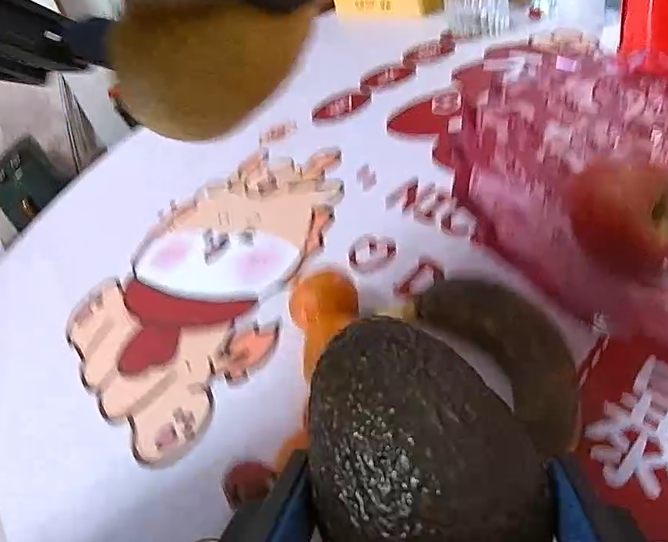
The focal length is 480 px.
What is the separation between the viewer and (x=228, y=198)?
406mm

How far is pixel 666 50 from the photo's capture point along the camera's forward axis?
34.9 centimetres

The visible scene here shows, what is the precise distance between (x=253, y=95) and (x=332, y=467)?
0.327 feet

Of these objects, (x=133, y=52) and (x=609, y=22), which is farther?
(x=609, y=22)

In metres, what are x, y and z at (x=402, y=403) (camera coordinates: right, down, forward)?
(0.014, 0.029, 0.099)

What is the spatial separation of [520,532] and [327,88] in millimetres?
491

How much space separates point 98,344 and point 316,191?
20.9 cm

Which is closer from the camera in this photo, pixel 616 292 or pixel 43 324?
pixel 616 292

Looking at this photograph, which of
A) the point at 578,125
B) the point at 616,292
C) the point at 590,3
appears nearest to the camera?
the point at 616,292

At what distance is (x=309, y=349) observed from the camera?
9.15 inches

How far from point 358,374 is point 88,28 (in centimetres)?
15.5

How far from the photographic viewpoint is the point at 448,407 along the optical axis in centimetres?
9.7

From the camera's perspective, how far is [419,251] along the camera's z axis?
295 millimetres

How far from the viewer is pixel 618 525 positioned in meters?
0.07

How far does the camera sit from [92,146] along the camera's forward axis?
1.60 meters

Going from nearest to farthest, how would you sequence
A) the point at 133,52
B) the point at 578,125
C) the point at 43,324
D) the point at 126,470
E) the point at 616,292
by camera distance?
the point at 133,52 < the point at 616,292 < the point at 126,470 < the point at 578,125 < the point at 43,324

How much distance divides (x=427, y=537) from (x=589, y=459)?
140mm

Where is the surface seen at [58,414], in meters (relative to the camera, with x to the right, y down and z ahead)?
(-0.217, 0.098, 0.310)

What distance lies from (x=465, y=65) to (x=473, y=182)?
0.30m

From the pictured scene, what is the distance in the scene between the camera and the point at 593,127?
28.7 cm

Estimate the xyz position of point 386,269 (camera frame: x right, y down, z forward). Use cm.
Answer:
(3.2, -0.1, 29.4)

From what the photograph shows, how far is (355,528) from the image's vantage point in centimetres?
8.9

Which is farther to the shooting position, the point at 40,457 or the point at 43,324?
the point at 43,324
